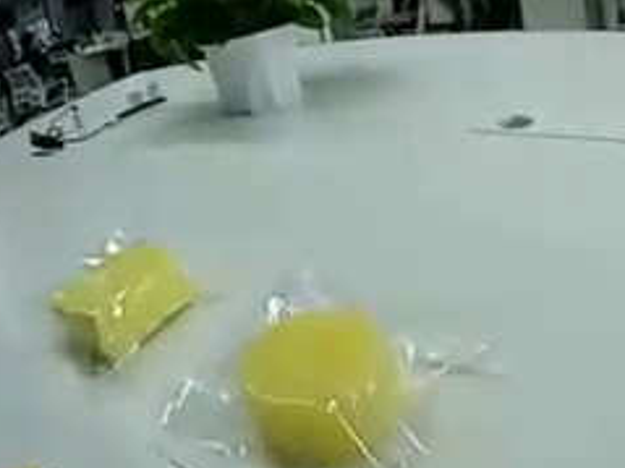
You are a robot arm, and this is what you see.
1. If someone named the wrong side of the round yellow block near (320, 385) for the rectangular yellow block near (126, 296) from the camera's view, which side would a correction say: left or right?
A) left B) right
A
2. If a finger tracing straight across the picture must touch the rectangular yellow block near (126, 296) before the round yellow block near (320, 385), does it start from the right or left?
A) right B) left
B
